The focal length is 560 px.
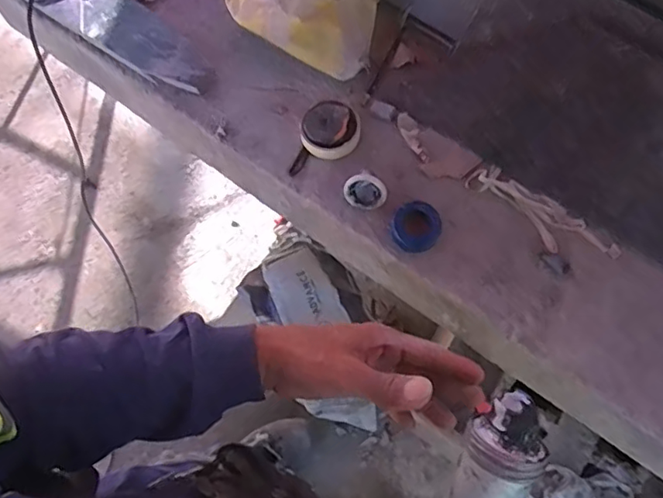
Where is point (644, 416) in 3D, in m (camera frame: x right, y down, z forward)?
(0.381, 0.203, 0.671)

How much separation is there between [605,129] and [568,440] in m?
0.574

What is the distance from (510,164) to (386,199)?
17.7 cm

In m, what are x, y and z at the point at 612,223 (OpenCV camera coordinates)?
(0.372, -0.033, 0.731)

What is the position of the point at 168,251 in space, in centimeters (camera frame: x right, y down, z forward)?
(-44.2, 0.7, 152.8)

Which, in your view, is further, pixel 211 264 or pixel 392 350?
pixel 211 264

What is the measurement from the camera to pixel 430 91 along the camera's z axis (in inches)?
30.47

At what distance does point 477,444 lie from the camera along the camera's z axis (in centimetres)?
38.2

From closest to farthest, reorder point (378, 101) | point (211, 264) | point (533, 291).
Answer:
point (533, 291)
point (378, 101)
point (211, 264)

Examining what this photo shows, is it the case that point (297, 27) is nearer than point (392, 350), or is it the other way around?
point (392, 350)

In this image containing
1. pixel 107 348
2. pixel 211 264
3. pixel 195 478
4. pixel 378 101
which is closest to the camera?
pixel 107 348

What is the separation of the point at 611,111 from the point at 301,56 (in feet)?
1.332

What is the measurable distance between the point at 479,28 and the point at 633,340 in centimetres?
45.8

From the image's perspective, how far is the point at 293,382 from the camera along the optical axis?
450 mm

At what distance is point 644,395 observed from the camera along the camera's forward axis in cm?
68.4

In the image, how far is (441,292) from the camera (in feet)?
2.353

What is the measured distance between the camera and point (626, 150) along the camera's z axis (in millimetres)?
707

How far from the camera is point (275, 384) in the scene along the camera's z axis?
1.519 ft

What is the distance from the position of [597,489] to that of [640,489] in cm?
9.1

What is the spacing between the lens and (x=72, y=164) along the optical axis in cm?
159.5

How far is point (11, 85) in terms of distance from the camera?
1670 mm

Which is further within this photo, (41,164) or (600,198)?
(41,164)

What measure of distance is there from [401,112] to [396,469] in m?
0.892
